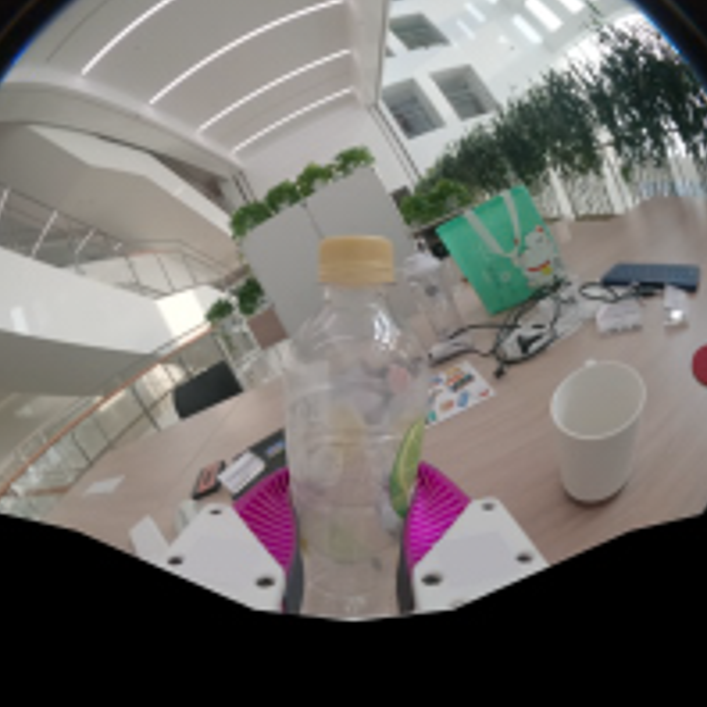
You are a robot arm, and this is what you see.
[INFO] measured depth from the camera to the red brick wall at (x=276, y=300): Can't see any red brick wall
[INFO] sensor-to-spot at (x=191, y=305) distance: 4.84 m
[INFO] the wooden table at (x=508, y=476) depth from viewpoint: 0.30 m
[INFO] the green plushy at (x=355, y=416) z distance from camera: Green plushy not found
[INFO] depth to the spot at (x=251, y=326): 3.32 m
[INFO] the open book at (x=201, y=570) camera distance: Not in frame
